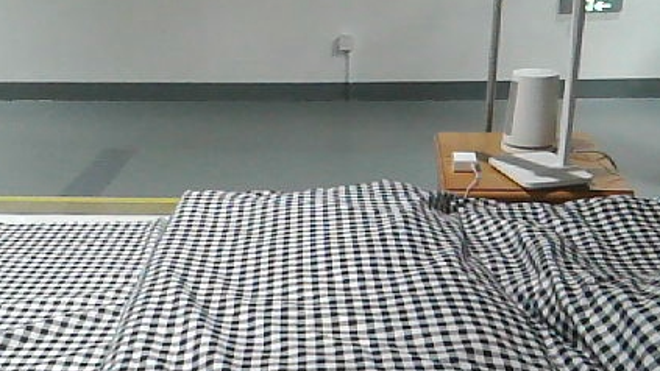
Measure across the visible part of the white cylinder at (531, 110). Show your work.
Real size ≈ 18.4 cm
Opposite edges: (529, 148), (534, 69)
Size in the image = √((534 − 529)² + (148 − 69)²) = 79 px
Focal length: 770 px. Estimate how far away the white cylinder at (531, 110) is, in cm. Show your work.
Depth = focal length × real size ÷ size in the image = 770 × 18.4 ÷ 79 = 179.3 cm
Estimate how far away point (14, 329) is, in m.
1.106
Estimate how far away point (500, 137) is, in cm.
199.1
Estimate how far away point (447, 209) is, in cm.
139.5
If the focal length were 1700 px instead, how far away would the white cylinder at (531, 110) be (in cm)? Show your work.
Depth = focal length × real size ÷ size in the image = 1700 × 18.4 ÷ 79 = 395.9 cm
